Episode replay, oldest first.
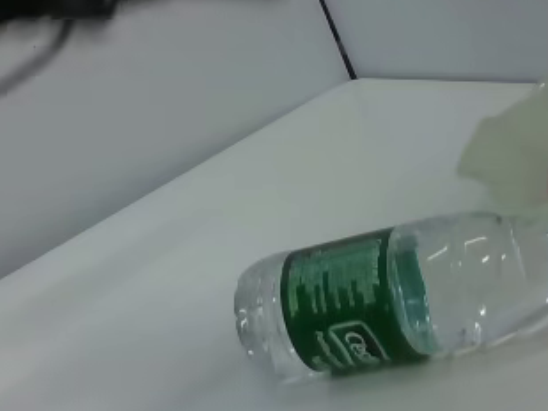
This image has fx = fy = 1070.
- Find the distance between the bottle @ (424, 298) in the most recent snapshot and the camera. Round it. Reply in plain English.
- Seen from the camera, the bottle @ (424, 298) in the most recent snapshot lies at a depth of 45 centimetres.
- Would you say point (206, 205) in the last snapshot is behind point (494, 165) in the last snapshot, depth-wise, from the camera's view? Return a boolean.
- True
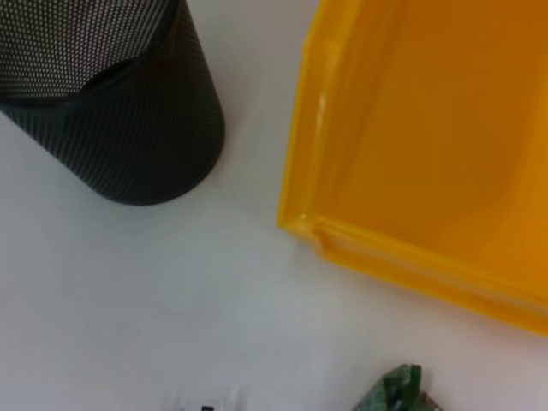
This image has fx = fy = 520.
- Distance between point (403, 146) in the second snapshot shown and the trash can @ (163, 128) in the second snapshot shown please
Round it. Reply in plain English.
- A straight line from point (403, 146) in the second snapshot shown to the trash can @ (163, 128) in the second snapshot shown would be 12 centimetres long.
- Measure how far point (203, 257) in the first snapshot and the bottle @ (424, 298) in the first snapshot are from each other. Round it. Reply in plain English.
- As the crow flies, point (203, 257) in the first snapshot to the bottle @ (424, 298) in the first snapshot is 30 centimetres.
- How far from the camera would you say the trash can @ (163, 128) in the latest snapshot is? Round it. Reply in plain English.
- The camera's distance to the trash can @ (163, 128) in the latest snapshot comes out to 20 centimetres.
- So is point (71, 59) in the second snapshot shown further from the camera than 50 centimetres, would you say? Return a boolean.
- False
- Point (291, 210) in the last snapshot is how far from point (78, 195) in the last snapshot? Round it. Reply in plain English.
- Point (78, 195) in the last snapshot and point (291, 210) in the last snapshot are 13 centimetres apart.
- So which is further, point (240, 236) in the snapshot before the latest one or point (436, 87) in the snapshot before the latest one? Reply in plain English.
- Of point (240, 236) in the snapshot before the latest one and point (436, 87) in the snapshot before the latest one, the one sitting further away is point (436, 87) in the snapshot before the latest one.
